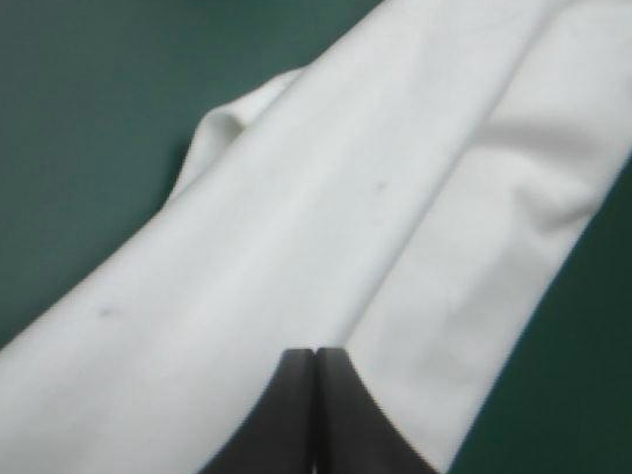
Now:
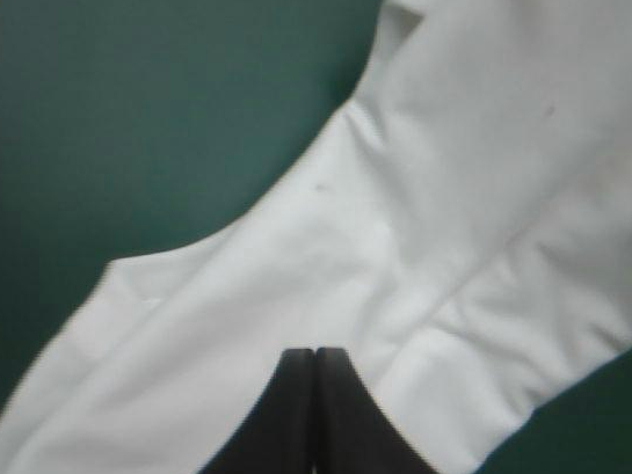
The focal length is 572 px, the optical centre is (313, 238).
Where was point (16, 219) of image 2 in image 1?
out of view
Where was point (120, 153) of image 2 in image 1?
out of view
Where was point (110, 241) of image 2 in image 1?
out of view
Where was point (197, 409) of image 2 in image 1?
out of view
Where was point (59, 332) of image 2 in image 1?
out of view
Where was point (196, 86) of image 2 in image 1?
out of view
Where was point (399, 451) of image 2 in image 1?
on the gripper
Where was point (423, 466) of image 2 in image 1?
on the gripper
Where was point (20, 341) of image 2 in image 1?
out of view
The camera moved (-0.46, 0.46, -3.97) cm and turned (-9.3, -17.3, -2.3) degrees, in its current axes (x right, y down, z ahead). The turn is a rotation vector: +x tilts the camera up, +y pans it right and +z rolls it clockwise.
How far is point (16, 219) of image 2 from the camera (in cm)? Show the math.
Same point in image 1: out of view, so can't triangulate
Depth by eye ≈ 19.3 cm
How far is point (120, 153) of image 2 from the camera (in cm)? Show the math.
Same point in image 1: out of view, so can't triangulate
Depth by eye ≈ 20.0 cm
